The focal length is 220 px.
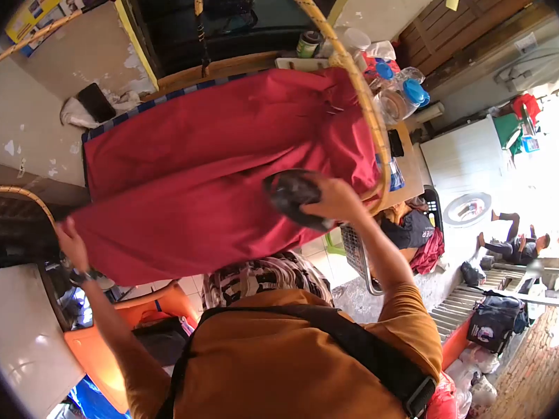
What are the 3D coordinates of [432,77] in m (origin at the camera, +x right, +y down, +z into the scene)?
(1.081, -0.936, 1.024)

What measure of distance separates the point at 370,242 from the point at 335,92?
49.5 cm

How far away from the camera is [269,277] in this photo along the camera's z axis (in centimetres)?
40.9

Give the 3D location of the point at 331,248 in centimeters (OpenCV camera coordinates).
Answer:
(33.1, 24.9, 134.7)

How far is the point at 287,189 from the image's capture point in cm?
39.5

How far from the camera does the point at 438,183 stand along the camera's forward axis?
1.447 meters

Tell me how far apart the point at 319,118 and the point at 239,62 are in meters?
0.331

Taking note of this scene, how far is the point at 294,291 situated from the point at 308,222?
0.210 meters

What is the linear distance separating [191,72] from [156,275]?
66.5cm

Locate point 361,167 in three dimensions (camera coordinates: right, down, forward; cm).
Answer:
(23.6, -12.2, 58.7)

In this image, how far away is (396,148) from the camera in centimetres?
68.0

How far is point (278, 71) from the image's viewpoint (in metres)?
0.600

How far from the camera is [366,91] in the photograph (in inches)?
13.45

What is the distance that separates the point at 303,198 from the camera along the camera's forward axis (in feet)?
1.302

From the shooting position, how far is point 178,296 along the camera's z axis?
2.641 feet

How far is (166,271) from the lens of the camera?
557 millimetres
